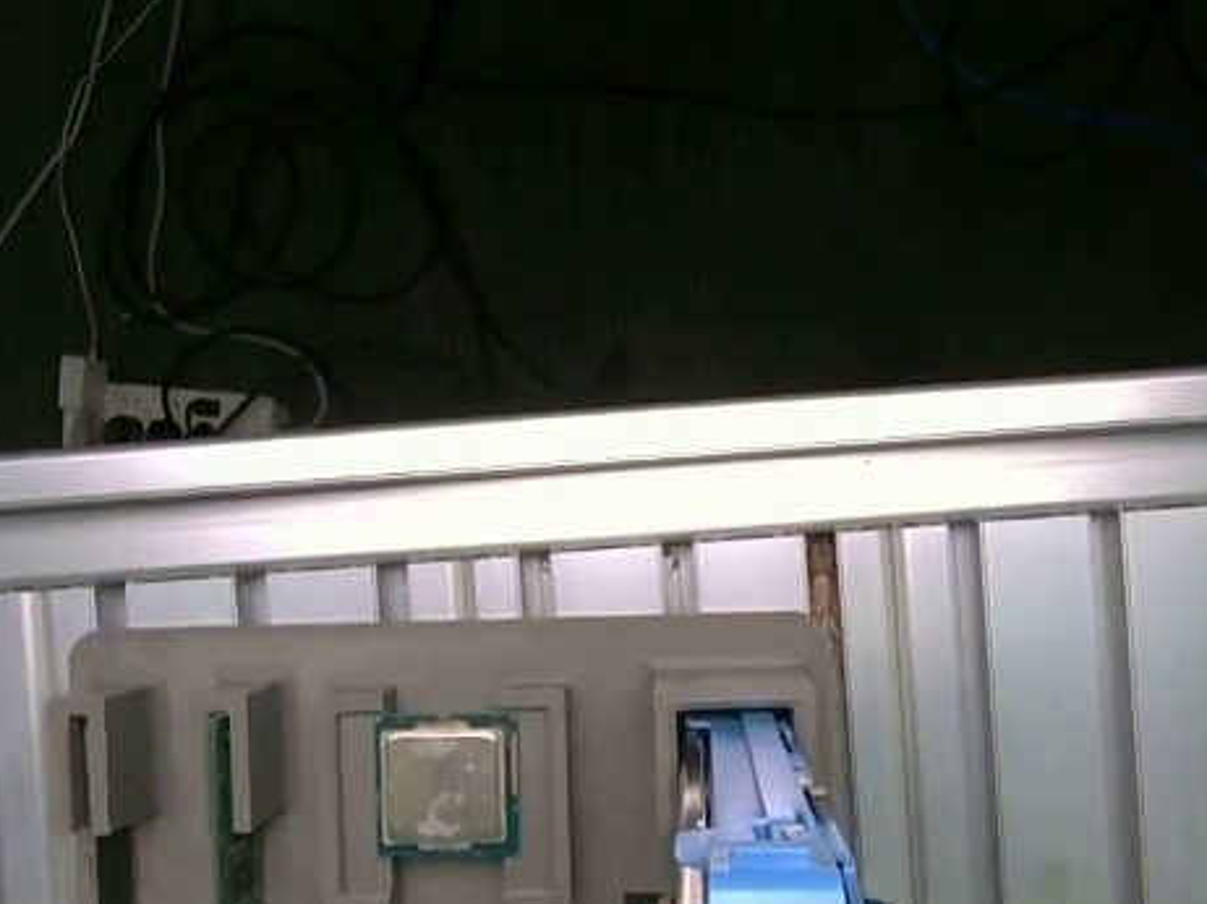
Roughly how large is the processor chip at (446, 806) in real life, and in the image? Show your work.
Physical size ≈ 3.6 cm
Endpoints: (446, 717), (446, 855)
Apparent size = 855 - 717 = 138 px
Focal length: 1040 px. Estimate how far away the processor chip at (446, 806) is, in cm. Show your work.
Distance = focal length * physical size / apparent size = 1040 * 3.6 / 138 = 27.1 cm
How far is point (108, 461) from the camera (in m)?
0.287
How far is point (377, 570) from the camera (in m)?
0.288
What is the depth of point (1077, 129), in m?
1.117
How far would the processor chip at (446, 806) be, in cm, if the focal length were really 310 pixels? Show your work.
Distance = focal length * physical size / apparent size = 310 * 3.6 / 138 = 8.1 cm
